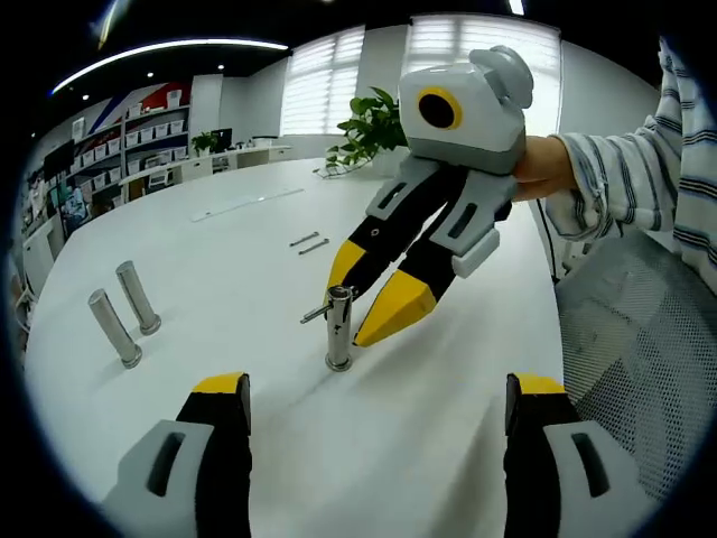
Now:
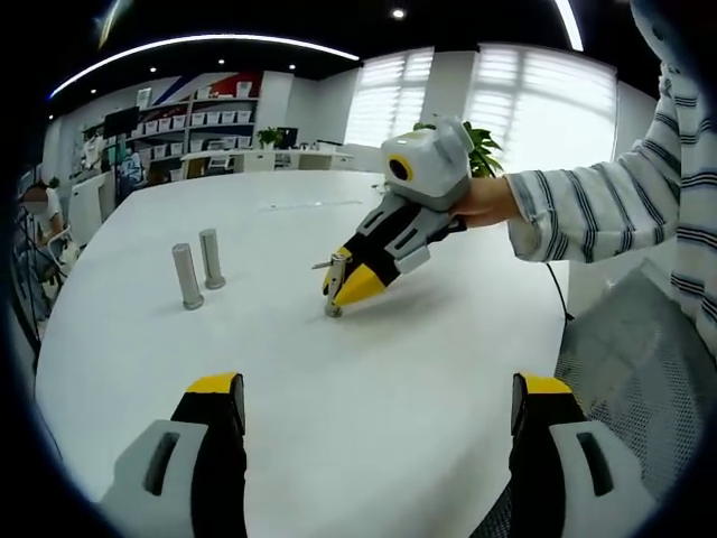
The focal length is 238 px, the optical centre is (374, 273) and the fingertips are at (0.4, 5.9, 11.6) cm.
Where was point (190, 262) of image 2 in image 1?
[111, 311]
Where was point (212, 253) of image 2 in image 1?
[135, 291]
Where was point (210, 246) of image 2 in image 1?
[130, 283]
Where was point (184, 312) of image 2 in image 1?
[122, 372]
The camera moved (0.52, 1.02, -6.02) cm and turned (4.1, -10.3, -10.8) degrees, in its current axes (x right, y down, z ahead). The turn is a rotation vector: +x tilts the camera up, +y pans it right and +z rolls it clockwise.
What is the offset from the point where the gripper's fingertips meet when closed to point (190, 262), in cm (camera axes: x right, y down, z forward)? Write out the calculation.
Same point in image 1: (111, 311)
Lens distortion: too large to triangulate
Depth ≈ 17.5 cm
Right of the camera ≈ -17.4 cm
Down from the camera ≈ -1.0 cm
Offset = (right, down, depth) - fingertips = (-17.4, -1.0, 17.5) - (0.4, 5.9, 11.6) = (-17.8, -6.9, 5.9) cm
Between the fingers? no
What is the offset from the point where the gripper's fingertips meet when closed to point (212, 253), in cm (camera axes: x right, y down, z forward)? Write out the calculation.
Same point in image 1: (135, 291)
Lens distortion: too large to triangulate
Depth ≈ 20.8 cm
Right of the camera ≈ -17.1 cm
Down from the camera ≈ -2.1 cm
Offset = (right, down, depth) - fingertips = (-17.1, -2.1, 20.8) - (0.4, 5.9, 11.6) = (-17.5, -8.0, 9.2) cm
Between the fingers? no
